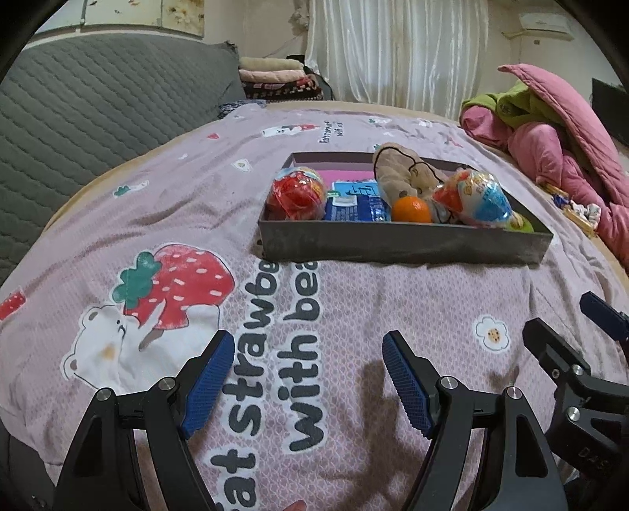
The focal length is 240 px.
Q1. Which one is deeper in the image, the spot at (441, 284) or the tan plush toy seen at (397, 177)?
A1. The more distant is the tan plush toy seen at (397, 177).

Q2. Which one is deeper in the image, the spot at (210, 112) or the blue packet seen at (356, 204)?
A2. The more distant is the spot at (210, 112).

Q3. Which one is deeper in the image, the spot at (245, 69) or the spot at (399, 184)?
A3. The more distant is the spot at (245, 69).

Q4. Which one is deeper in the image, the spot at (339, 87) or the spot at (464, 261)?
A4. The more distant is the spot at (339, 87).

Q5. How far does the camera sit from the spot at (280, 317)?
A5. 15.2 cm from the camera.

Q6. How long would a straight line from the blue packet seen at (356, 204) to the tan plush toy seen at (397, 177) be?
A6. Around 5.9 cm, point to point.

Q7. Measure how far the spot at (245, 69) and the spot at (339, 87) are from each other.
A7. About 118.5 cm apart.

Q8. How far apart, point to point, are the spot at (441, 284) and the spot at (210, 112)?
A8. Looks like 134.0 cm.

